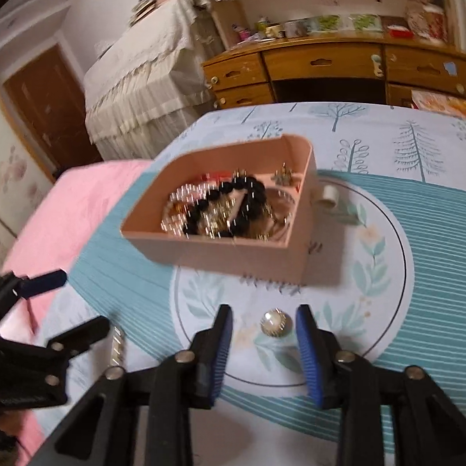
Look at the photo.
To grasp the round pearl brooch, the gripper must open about 22 millimeters.
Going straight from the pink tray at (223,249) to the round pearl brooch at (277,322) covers 62 millimeters.
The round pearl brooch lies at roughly 158 millimeters from the camera.
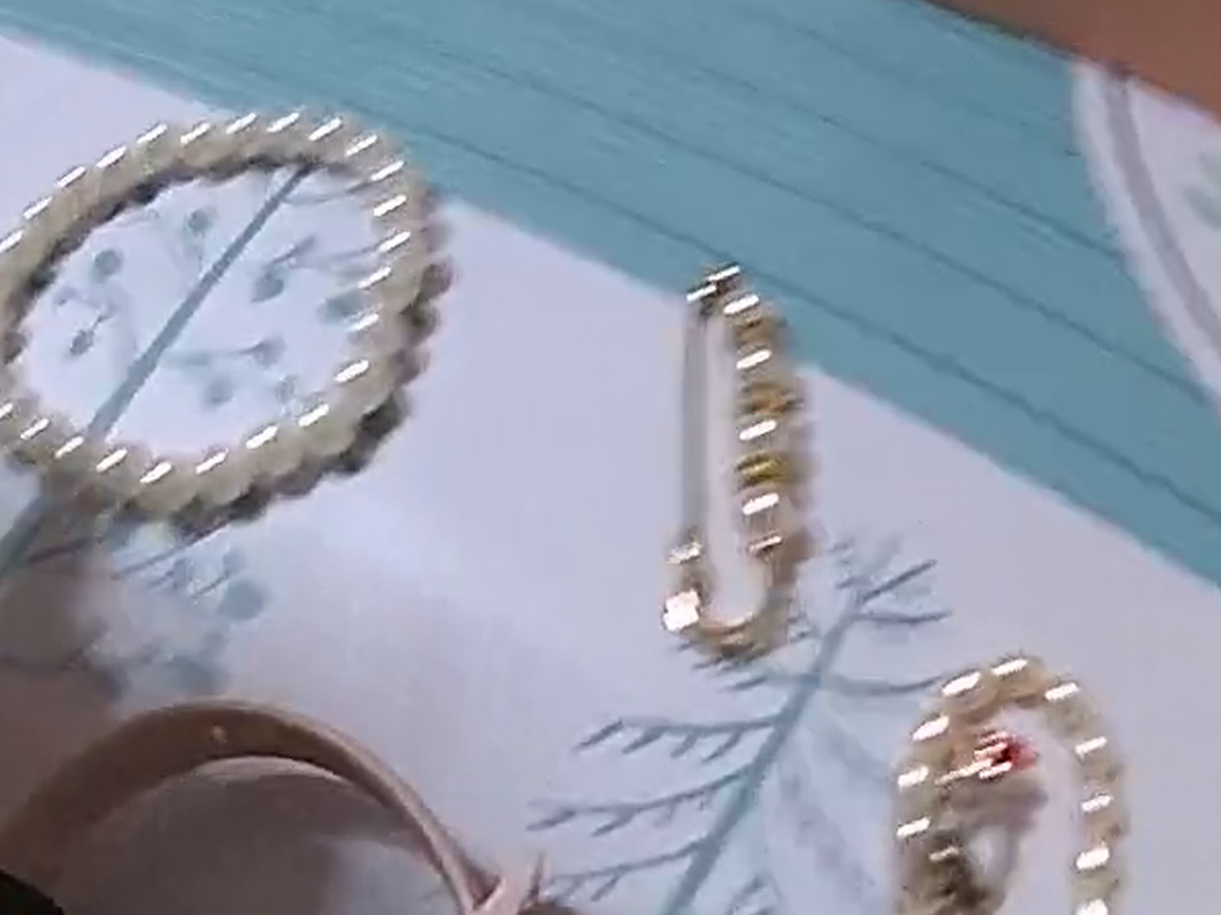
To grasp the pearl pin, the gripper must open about 16 millimeters.
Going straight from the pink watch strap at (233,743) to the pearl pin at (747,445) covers 73 millimeters.
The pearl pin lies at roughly 154 millimeters from the camera.
